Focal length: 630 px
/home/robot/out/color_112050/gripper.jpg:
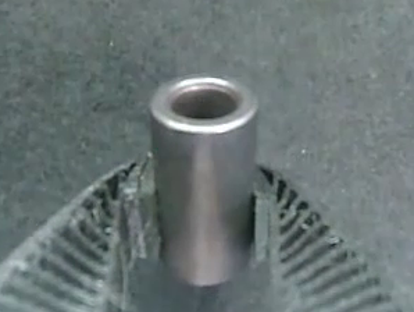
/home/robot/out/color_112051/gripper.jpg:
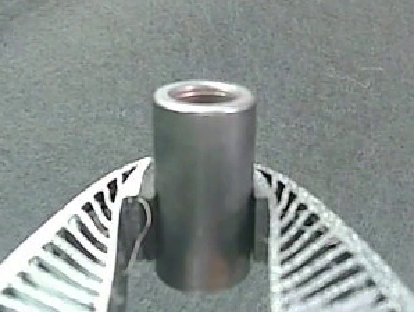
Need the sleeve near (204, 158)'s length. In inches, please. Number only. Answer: 1.6
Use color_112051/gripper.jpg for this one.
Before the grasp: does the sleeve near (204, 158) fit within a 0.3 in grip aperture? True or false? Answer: False.
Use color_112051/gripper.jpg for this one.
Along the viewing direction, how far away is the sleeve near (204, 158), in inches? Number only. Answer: 4.5
